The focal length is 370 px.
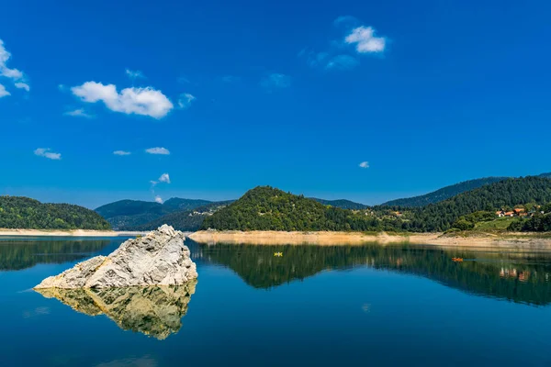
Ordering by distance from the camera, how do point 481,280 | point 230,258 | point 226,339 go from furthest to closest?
point 230,258 > point 481,280 > point 226,339

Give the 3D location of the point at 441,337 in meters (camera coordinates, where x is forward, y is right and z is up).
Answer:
(24.02, 10.73, -9.95)

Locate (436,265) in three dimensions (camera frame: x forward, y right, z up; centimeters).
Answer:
(6519, 2831, -1444)

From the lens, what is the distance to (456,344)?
22578 mm

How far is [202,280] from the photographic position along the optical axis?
155ft

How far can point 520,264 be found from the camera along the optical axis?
2511 inches

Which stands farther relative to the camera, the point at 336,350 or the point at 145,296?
the point at 145,296

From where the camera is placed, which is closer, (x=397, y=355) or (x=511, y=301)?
(x=397, y=355)

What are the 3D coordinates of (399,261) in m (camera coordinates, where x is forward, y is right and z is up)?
(75.31, 25.07, -15.75)

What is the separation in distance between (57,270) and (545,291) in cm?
5979

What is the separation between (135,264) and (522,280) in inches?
1864

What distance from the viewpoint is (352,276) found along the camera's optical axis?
5234cm

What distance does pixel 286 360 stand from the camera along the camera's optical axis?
19438mm

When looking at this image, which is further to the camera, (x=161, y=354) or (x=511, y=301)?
(x=511, y=301)

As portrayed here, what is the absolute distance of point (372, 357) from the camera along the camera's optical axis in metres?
20.1

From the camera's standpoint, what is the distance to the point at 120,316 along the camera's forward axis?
27.6m

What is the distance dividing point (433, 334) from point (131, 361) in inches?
737

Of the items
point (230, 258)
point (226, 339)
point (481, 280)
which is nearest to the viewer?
point (226, 339)

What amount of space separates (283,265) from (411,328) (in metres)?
39.4

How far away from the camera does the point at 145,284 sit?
1539 inches

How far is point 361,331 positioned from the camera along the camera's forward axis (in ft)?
81.7

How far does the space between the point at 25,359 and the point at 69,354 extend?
2.01 metres

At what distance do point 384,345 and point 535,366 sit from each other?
7526 mm
